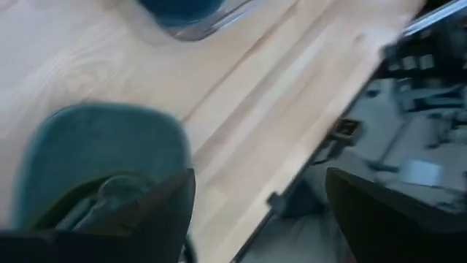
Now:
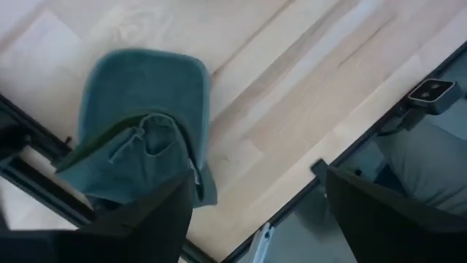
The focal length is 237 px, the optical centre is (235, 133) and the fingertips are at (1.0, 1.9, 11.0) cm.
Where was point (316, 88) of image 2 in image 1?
[267, 131]
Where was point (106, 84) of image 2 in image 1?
[54, 148]
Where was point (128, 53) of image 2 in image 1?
[83, 110]
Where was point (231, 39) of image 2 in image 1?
[195, 89]
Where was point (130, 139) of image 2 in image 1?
[89, 212]
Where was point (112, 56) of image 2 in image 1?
[61, 116]
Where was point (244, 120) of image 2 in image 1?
[208, 168]
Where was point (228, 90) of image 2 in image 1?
[193, 140]
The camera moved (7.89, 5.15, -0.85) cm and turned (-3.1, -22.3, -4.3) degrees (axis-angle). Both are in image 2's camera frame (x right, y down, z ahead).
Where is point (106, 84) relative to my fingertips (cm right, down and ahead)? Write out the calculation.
Same point in image 1: (54, 148)
Lens distortion: small
With the camera's turn undone = (54, 148) rotated by (3.1, 22.3, 4.3) degrees = (171, 125)
Parallax in x = 171 − 106 = 65 px
Pixels from centre = 171 − 235 = -64 px
Depth = (focal length × move right − pixels from centre × move ahead) ÷ parallax = (237 × 7.89 − (-64) × (-0.85)) ÷ 65 = (1869.93 − 54.4) ÷ 65 = 1815.53 ÷ 65 = 27.9 cm
Right of the camera ≈ -15.3 cm
Down from the camera ≈ -5.9 cm
From the fingertips = (right, down, depth) − fingertips = (-15.3, -5.9, 27.9) − (1.0, 1.9, 11.0) = (-16.3, -7.8, 16.9) cm
Would the fingertips close on that exact spot? no
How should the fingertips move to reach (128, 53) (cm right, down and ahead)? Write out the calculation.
Same point in image 1: (83, 110)
Lens distortion: small
With the camera's turn undone = (83, 110) rotated by (3.1, 22.3, 4.3) degrees = (193, 94)
Parallax in x = 193 − 128 = 65 px
Pixels from centre = 193 − 235 = -42 px
Depth = (focal length × move right − pixels from centre × move ahead) ÷ parallax = (237 × 7.89 − (-42) × (-0.85)) ÷ 65 = (1869.93 − 35.7) ÷ 65 = 1834.23 ÷ 65 = 28.2 cm
Right of the camera = (x − centre x) × depth ÷ focal length = (128 − 235) × 28.2 ÷ 237 = -12.7 cm
Down from the camera = (y − centre y) × depth ÷ focal length = (53 − 133) × 28.2 ÷ 237 = -9.5 cm
From the fingertips = (right, down, depth) − fingertips = (-12.7, -9.5, 28.2) − (1.0, 1.9, 11.0) = (-13.7, -11.4, 17.2) cm
Would the fingertips close on that exact spot? no
